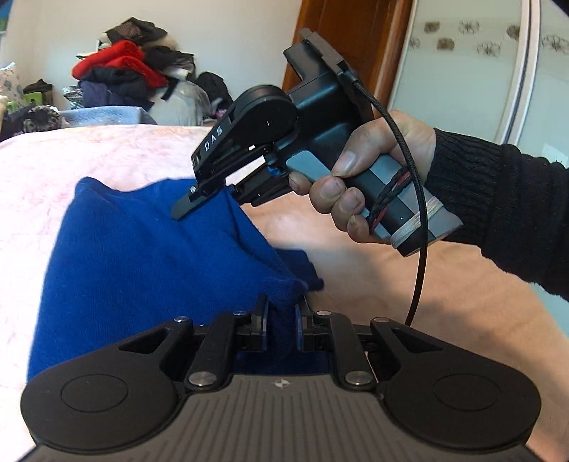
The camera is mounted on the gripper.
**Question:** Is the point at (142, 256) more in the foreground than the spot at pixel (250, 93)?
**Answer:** no

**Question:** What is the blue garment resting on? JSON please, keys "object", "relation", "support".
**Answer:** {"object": "blue garment", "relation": "on", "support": "bed"}

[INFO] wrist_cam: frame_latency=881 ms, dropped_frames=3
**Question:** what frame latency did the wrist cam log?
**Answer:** 881 ms

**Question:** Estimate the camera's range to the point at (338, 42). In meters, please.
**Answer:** Roughly 1.864 meters from the viewpoint.

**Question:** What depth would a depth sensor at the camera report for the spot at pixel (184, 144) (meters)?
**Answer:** Looks like 0.508 meters.

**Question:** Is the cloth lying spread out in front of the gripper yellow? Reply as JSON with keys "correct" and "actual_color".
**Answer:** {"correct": false, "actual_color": "blue"}

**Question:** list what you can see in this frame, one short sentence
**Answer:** A blue garment on a pale bed, a hand holding a black and grey handheld device with a cable, black gripper jaws, and a pile of clothes at the back.

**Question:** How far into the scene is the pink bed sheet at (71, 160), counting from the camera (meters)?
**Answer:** Somewhere near 0.366 meters.

